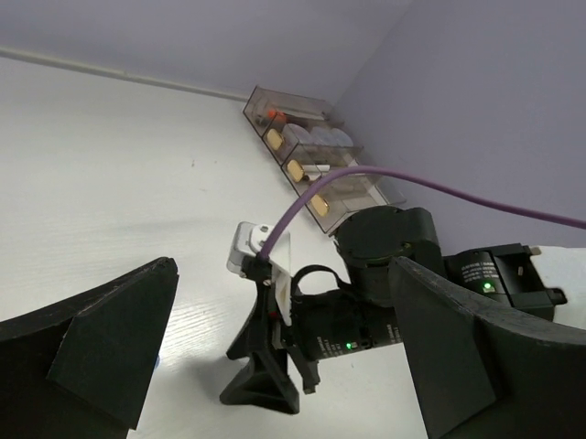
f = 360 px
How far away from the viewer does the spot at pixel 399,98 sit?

Roughly 84.1 cm

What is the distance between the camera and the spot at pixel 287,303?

Roughly 27.8 cm

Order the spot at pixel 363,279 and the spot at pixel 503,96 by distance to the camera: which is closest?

The spot at pixel 363,279

